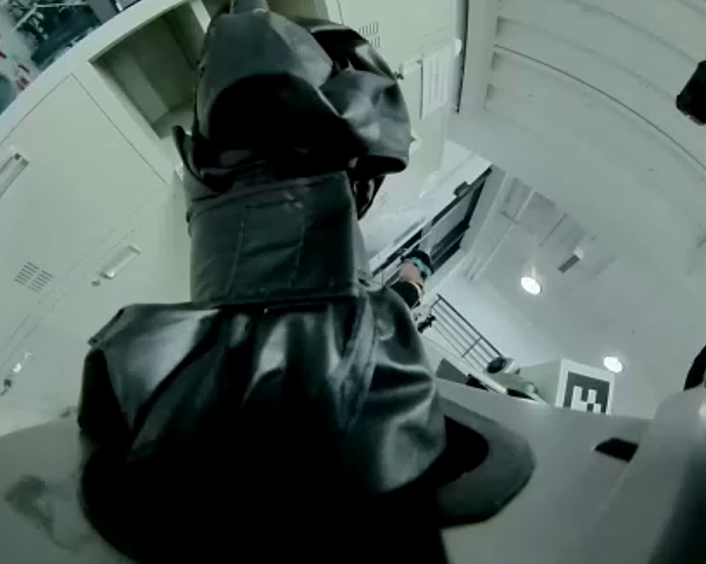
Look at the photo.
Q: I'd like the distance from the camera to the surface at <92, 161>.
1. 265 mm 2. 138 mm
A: 1.
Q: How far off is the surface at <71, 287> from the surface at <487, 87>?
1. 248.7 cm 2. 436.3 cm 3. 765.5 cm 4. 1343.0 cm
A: 1.
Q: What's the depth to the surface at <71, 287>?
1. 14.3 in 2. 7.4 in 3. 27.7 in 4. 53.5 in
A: 1.
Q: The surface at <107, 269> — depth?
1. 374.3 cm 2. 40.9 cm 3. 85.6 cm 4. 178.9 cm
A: 2.
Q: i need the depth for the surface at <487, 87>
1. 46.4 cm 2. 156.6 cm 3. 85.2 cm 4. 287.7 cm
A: 2.
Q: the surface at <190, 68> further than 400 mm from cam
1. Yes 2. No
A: 1.
